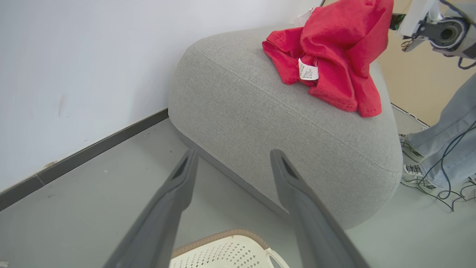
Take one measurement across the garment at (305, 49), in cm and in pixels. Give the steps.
Actual span ≈ 21.3 cm
Edges: (262, 45), (376, 58)
Span in pixels = √((376 - 262)² + (58 - 45)²) = 115 px
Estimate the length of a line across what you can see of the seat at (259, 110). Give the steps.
Actual span ≈ 50.4 cm
Edges: (172, 76), (402, 167)
Span in pixels = √((402 - 172)² + (167 - 76)²) = 247 px
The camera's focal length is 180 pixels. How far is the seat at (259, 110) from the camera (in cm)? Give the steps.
Distance = focal length × actual span / span in pixels = 180 × 50.4 / 247 = 36.7 cm
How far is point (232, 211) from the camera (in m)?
0.501
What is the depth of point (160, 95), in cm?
57.0
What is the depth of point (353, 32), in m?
0.282
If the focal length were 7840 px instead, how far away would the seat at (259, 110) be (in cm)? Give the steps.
Distance = focal length × actual span / span in pixels = 7840 × 50.4 / 247 = 1599.7 cm
